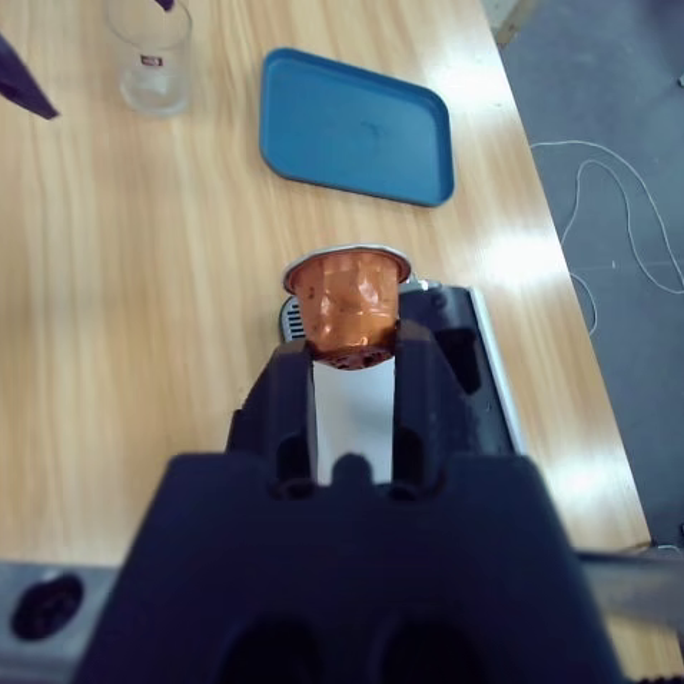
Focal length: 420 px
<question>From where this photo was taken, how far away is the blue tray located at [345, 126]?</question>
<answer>Roughly 50 cm.</answer>
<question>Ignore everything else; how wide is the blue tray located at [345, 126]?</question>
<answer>It measures about 23 cm.</answer>
